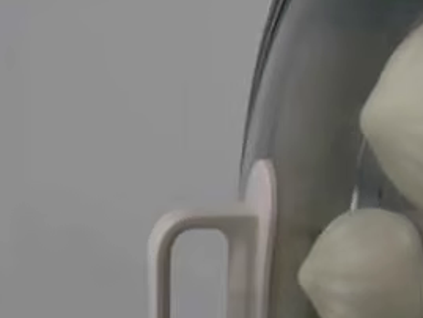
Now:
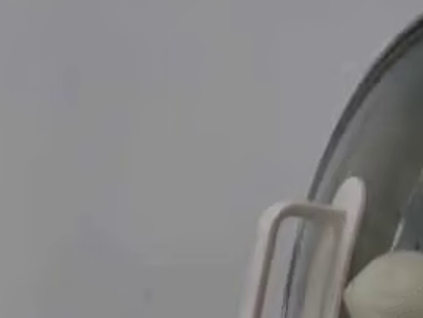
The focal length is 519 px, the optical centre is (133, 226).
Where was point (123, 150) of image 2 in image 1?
[43, 116]
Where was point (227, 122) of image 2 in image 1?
[155, 60]
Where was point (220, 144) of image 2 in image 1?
[153, 87]
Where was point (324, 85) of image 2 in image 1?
out of view
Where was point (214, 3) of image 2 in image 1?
out of view
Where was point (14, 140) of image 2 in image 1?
out of view
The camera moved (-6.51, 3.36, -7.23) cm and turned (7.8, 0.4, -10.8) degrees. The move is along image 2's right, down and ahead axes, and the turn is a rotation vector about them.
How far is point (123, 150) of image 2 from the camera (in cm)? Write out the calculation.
Match in image 1: (43, 116)
Lens distortion: small
Without the rotation = (43, 116) rotated by (-7.8, -0.4, 10.8) degrees = (56, 173)
Disparity in x = 56 - 123 = -67 px
Pixels from centre = 56 - 133 = -77 px
Depth = (focal length * move right - pixels from centre * move ahead) / disparity = (519 * (-6.51) - (-77) * (-7.23)) / (-67) = (-3378.69 - 556.71) / (-67) = -3935.4 / (-67) = 58.7 cm
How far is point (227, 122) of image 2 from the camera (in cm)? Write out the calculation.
Match in image 1: (155, 60)
Lens distortion: small
Without the rotation = (155, 60) rotated by (-7.8, -0.4, 10.8) degrees = (174, 141)
Disparity in x = 174 - 227 = -53 px
Pixels from centre = 174 - 133 = 41 px
Depth = (focal length * move right - pixels from centre * move ahead) / disparity = (519 * (-6.51) - 41 * (-7.23)) / (-53) = (-3378.69 - (-296.43)) / (-53) = -3082.26 / (-53) = 58.2 cm
